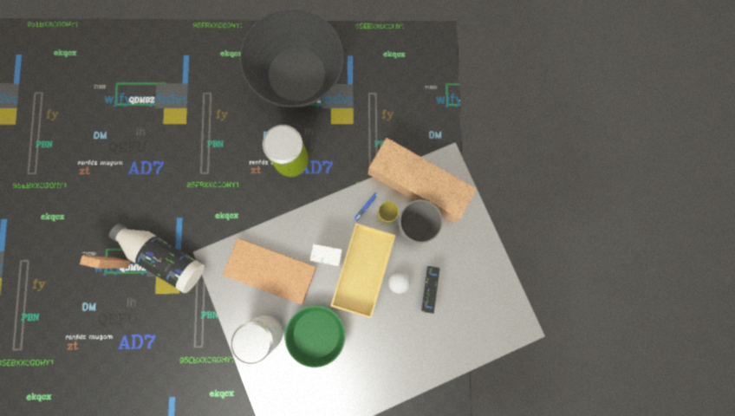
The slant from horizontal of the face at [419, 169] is 0°.
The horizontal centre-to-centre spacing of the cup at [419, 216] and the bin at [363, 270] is 12.9 cm.
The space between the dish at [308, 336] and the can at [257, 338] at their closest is 0.7 cm.
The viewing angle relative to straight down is 8°.
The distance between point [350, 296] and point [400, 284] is 10.0 cm.
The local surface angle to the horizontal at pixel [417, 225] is 0°.
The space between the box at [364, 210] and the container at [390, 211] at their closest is 1.6 cm.
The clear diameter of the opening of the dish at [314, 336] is 10.2 cm.
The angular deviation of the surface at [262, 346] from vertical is 90°.
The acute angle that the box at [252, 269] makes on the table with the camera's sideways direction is 20°.
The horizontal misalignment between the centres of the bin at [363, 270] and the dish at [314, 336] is 14.3 cm.
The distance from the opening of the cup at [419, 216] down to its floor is 7.7 cm.
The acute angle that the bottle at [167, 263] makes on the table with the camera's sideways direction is 31°.
